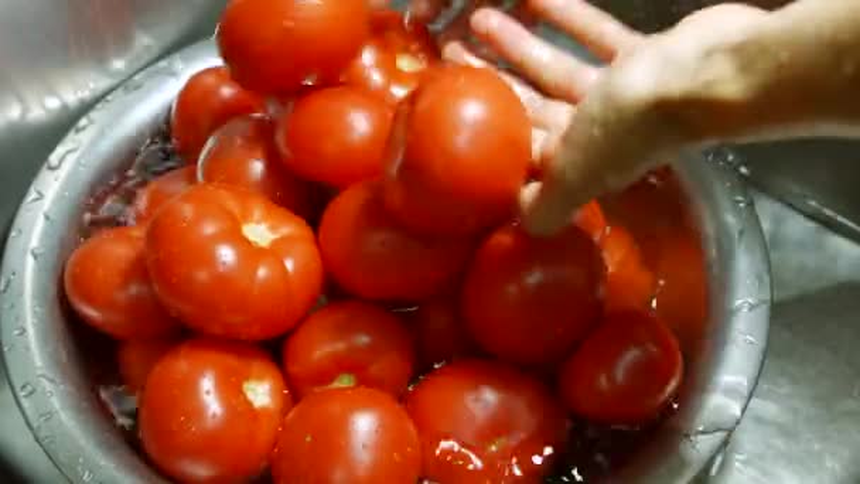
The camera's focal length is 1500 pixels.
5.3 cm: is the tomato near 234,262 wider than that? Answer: Yes
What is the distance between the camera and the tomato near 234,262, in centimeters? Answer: From the lens, the tomato near 234,262 is about 59.2 cm away.
